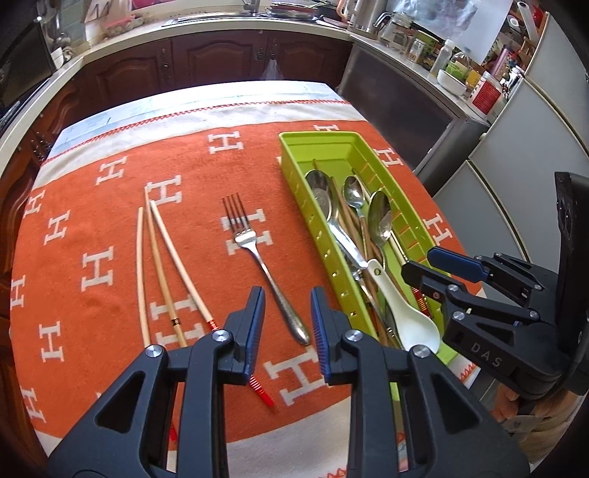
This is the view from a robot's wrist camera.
What distance is the white ceramic spoon at (x=405, y=312) from the camera at? Give it in centimetres.
~19.5cm
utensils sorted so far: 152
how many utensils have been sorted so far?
152 utensils have been sorted so far.
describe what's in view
A black gripper is over a table with an orange and white patterned cloth, where a fork and some chopsticks lie beside a green basket of utensils, with kitchen counters behind.
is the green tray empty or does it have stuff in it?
It has spoons and other utensils in it.
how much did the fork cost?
Can't tell the fork's price from the photo.
Is the surface at (x=270, y=302) out past 10cm from the camera?
yes
